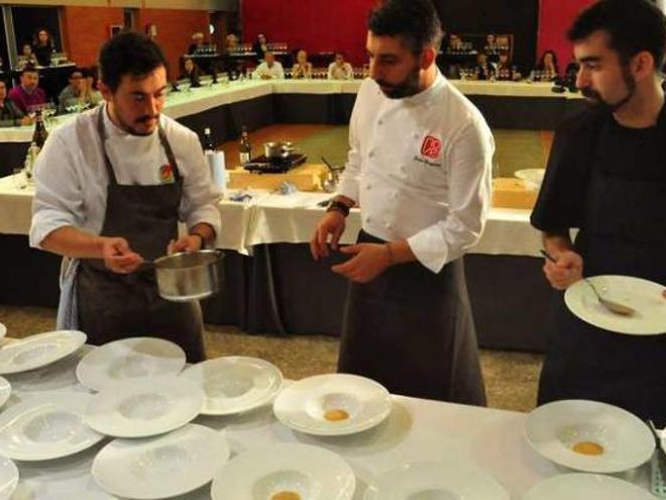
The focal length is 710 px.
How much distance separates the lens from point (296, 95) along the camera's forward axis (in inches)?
388

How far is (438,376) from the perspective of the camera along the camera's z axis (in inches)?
76.7

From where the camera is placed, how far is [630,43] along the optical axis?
4.83 ft

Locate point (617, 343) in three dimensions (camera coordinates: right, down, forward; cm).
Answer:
(65, 21, 164)

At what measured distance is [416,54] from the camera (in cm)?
172

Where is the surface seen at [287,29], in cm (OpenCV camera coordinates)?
(-86, -413, 1338)

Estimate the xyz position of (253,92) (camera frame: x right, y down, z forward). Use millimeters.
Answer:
(-1011, -2006, 9079)

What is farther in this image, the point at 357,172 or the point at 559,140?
the point at 357,172

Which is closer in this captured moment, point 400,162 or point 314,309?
point 400,162

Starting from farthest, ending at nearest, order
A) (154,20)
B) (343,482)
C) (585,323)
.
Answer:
(154,20) → (585,323) → (343,482)

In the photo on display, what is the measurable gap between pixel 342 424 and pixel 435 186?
2.43ft

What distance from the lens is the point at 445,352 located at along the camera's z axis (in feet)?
6.31

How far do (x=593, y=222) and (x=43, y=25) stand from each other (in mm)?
12265

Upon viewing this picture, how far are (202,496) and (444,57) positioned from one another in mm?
10996

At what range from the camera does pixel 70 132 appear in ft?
5.88

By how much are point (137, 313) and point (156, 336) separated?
9 cm

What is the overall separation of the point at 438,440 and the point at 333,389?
0.86 feet

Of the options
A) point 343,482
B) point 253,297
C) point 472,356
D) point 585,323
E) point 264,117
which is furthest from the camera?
point 264,117

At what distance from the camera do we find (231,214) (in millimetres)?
3446

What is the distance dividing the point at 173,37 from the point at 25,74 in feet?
24.2

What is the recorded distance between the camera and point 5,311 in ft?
13.0

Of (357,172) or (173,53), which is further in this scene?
(173,53)

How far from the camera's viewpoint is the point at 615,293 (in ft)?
4.88
